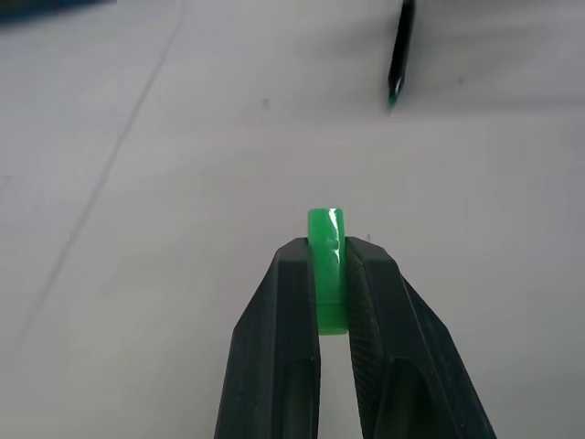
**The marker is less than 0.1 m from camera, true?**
No

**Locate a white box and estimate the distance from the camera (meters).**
Not in view

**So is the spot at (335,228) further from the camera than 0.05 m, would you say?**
Yes

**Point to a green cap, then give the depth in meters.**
(326,265), 0.090 m

